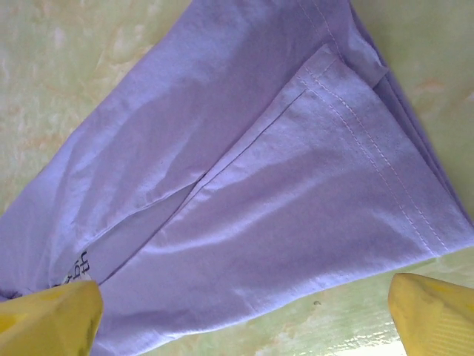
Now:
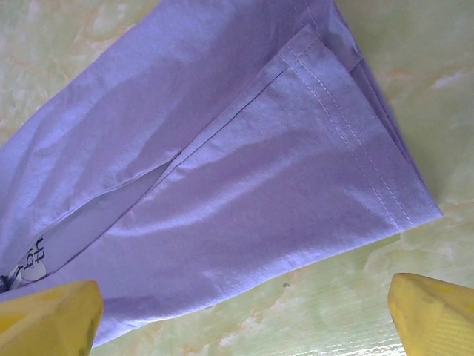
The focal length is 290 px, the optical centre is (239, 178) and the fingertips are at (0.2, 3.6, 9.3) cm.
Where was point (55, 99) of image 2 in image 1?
[84, 124]
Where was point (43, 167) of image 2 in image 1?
[80, 188]
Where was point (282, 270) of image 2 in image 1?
[312, 290]
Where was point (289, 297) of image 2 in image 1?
[321, 314]
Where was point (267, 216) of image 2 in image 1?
[294, 236]
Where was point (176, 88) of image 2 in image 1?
[197, 109]
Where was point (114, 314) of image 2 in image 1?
[155, 327]
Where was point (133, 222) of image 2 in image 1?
[165, 240]
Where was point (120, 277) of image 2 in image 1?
[157, 291]
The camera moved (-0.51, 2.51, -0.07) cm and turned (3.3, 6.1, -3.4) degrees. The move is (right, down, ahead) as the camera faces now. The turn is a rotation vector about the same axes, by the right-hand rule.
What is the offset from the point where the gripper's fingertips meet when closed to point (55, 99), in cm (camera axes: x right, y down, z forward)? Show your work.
Same point in image 1: (84, 124)
Lens distortion: small
With the camera's turn undone = (84, 124) rotated by (-3.3, -6.1, 3.4) degrees = (47, 128)
Disparity in y = 128 - 99 = 29 px
Pixels from centre = 128 - 178 = -50 px
Depth = (focal length × move down - pixels from centre × move ahead) / disparity = (290 × 2.51 - (-50) × (-0.07)) / 29 = (727.9 - 3.5) / 29 = 724.4 / 29 = 25.0 cm
Right of the camera ≈ -16.1 cm
Down from the camera ≈ -6.9 cm
Offset = (right, down, depth) - fingertips = (-16.1, -6.9, 25.0) - (0.2, 3.6, 9.3) = (-16.3, -10.5, 15.7) cm
If I closed now, would that point be between the fingertips? no
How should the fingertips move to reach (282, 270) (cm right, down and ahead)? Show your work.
Same point in image 1: (312, 290)
Lens distortion: small
With the camera's turn undone = (312, 290) rotated by (-3.3, -6.1, 3.4) degrees = (274, 310)
Disparity in y = 310 - 270 = 40 px
Pixels from centre = 310 - 178 = 132 px
Depth = (focal length × move down - pixels from centre × move ahead) / disparity = (290 × 2.51 - 132 × (-0.07)) / 40 = (727.9 - (-9.24)) / 40 = 737.14 / 40 = 18.4 cm
Right of the camera = (x - centre x) × depth / focal length = (282 - 239) × 18.4 / 290 = 2.7 cm
Down from the camera = (y - centre y) × depth / focal length = (270 - 178) × 18.4 / 290 = 5.8 cm
Offset = (right, down, depth) - fingertips = (2.7, 5.8, 18.4) - (0.2, 3.6, 9.3) = (2.5, 2.2, 9.1) cm
If I closed now, would that point be between the fingertips? no
